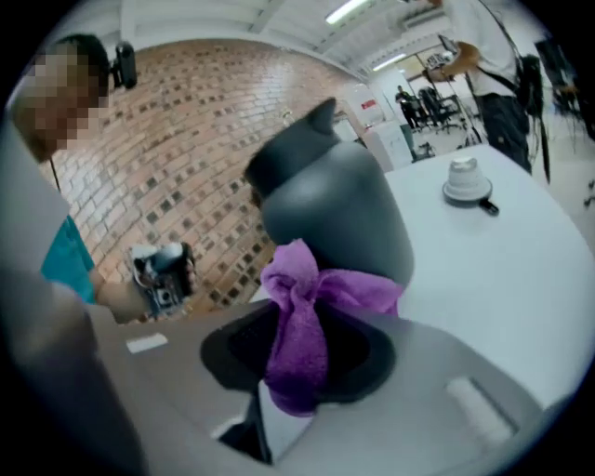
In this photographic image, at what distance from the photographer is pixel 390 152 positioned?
43.42 inches

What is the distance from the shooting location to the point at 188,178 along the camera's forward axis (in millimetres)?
511

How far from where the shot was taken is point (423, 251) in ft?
0.548

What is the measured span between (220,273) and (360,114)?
1708 millimetres

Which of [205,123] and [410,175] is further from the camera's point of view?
[205,123]

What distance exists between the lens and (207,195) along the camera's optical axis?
56.6cm

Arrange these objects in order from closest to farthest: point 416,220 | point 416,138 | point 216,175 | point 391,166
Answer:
point 416,220, point 216,175, point 391,166, point 416,138

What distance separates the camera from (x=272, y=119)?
81.7 centimetres

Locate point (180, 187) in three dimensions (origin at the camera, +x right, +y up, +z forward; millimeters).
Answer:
(-519, 201, 491)

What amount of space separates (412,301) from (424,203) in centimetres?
21.3

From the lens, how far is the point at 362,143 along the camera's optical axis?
678mm

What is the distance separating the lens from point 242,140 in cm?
67.8

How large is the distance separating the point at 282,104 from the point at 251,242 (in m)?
1.089

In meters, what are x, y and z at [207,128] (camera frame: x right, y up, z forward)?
(-0.481, 0.549, 0.557)

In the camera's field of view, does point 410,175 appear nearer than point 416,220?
No

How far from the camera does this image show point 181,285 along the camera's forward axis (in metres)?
0.217

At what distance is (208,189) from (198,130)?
13.20 inches
